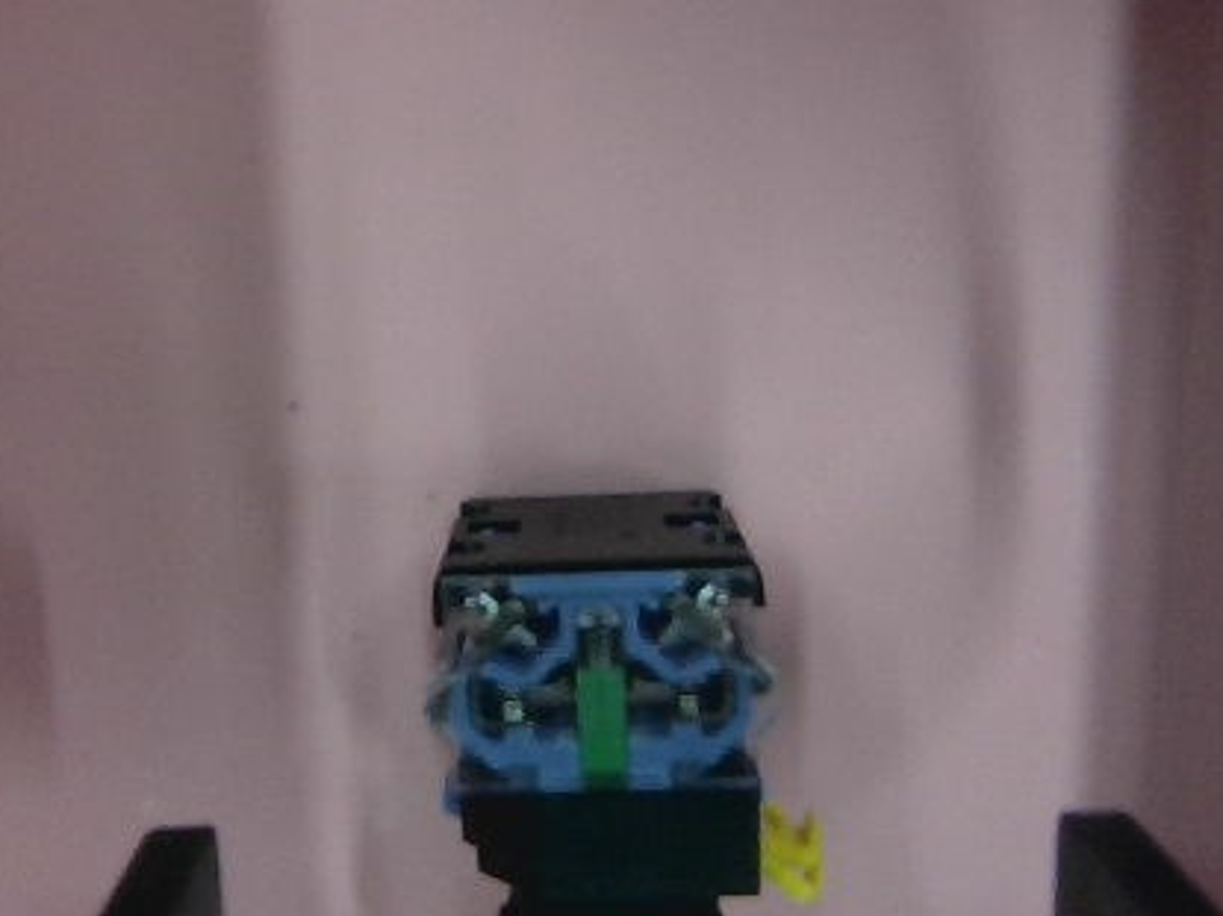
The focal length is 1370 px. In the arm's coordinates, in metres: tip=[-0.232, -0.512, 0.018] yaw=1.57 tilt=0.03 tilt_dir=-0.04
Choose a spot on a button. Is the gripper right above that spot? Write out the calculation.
Button: pixel (599, 737)
Going straight down, the gripper lands at: (629, 850)
Error right in the picture ≈ -0.003 m
Error up in the picture ≈ 0.020 m
Picture right, in the arm's axes = (cos(yaw), sin(yaw)) = (cos(1.57), sin(1.57)) = (0.001, 1.000)
Picture up, in the arm's axes = (-sin(yaw), cos(yaw)) = (-1.000, 0.001)
Move = error right * picture right + error up * picture up = -0.003 * (0.001, 1.000) + 0.020 * (-1.000, 0.001) = (-0.020, -0.003) m
Target = tip + move = (-0.232, -0.512) + (-0.020, -0.003) = (-0.252, -0.515) m
Length of the move = sqrt((-0.020)^2 + (-0.003)^2) = 0.02022 m
Lined up (within 0.02 m)? 0.02022 >= 0.02, so no
